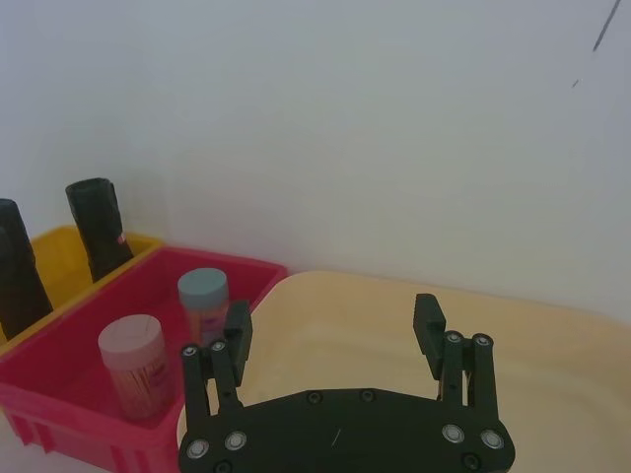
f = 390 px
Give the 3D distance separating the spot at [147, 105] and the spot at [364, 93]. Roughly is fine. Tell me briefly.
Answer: Around 250 millimetres, point to point.
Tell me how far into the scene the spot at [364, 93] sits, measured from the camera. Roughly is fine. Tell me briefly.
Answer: Close to 352 millimetres.
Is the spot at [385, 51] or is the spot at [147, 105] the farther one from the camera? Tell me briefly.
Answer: Farther: the spot at [147, 105]
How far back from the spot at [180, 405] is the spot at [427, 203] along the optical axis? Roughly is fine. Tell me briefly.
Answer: Something like 106 millimetres.
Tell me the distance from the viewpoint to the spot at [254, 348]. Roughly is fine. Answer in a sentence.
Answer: That's 372 millimetres.
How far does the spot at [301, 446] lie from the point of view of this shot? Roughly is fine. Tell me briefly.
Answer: Close to 102 millimetres.
